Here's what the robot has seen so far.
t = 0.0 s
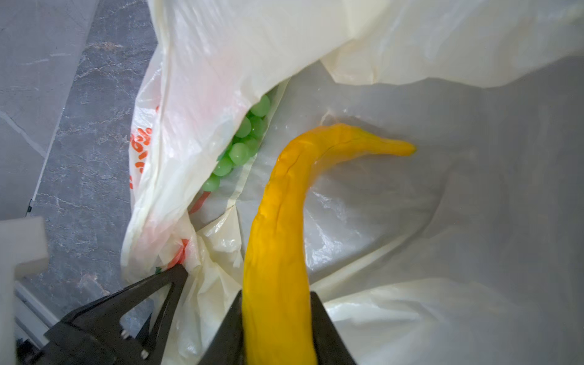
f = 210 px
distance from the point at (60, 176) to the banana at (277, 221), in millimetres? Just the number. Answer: 362
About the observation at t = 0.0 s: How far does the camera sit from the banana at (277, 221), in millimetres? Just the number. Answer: 80
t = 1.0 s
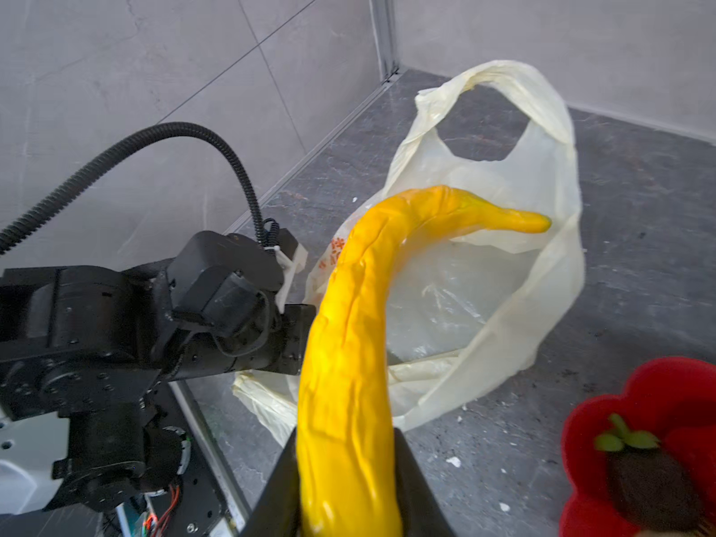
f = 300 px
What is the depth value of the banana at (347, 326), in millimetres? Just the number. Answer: 81
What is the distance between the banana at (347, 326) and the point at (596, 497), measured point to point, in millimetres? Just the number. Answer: 308
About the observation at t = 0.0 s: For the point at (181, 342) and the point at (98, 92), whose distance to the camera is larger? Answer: point at (98, 92)
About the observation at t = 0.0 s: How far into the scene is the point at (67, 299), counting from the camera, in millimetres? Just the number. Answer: 248
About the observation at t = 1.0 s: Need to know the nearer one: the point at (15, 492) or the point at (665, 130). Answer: point at (15, 492)
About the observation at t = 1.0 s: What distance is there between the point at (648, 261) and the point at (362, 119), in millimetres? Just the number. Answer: 516
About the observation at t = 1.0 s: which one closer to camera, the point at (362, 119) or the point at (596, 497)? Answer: point at (596, 497)
